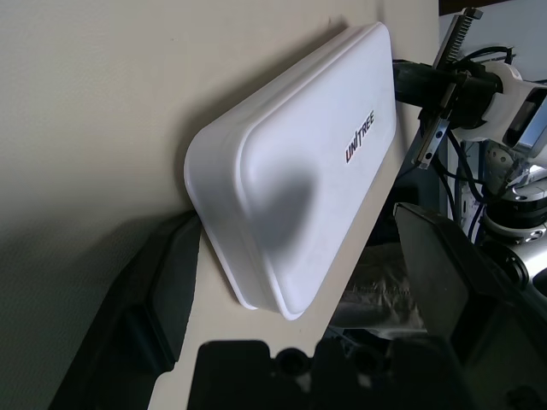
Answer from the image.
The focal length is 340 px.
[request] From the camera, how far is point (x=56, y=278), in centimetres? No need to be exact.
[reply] Point (x=56, y=278) sits about 9 centimetres away.
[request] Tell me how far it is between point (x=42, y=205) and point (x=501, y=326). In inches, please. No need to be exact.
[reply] Just about 4 inches.
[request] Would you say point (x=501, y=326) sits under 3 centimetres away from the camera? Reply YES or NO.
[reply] NO
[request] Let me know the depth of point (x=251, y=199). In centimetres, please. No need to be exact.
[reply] 11 centimetres.
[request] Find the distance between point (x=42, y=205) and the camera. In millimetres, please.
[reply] That's 87 millimetres.
